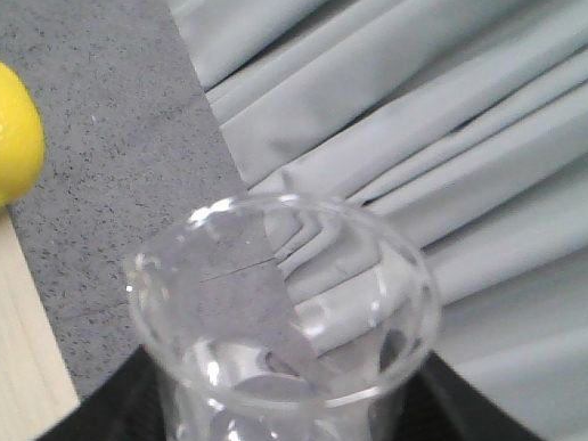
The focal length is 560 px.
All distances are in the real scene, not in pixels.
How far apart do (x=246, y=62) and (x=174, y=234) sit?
22.38 inches

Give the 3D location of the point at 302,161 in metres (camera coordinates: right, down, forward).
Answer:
(0.009, -0.065, 0.611)

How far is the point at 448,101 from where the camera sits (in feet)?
1.700

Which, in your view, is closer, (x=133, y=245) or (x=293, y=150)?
(x=133, y=245)

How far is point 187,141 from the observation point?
0.568 m

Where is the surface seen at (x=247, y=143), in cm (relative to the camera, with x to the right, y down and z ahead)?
(-5.2, -8.7, 62.4)

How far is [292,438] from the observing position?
81mm

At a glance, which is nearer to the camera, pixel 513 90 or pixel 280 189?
pixel 513 90

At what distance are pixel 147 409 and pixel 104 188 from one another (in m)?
0.371

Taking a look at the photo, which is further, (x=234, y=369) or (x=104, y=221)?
(x=104, y=221)

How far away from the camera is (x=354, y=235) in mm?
122

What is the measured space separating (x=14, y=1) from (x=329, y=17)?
0.306 meters

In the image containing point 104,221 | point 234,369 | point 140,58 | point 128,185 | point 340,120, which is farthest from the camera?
point 340,120

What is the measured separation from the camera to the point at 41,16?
18.06 inches

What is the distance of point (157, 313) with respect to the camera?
0.316ft

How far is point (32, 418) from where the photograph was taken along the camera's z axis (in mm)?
289

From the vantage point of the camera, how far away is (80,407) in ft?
0.277

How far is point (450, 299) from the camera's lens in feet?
1.770

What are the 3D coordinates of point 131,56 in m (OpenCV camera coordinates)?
(-0.159, -0.161, 0.547)

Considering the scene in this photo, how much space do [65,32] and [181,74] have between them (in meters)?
0.157

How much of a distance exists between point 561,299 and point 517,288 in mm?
38

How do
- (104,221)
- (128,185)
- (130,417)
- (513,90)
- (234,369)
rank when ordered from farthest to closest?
(513,90) > (128,185) > (104,221) > (234,369) > (130,417)

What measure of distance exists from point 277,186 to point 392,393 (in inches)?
20.60
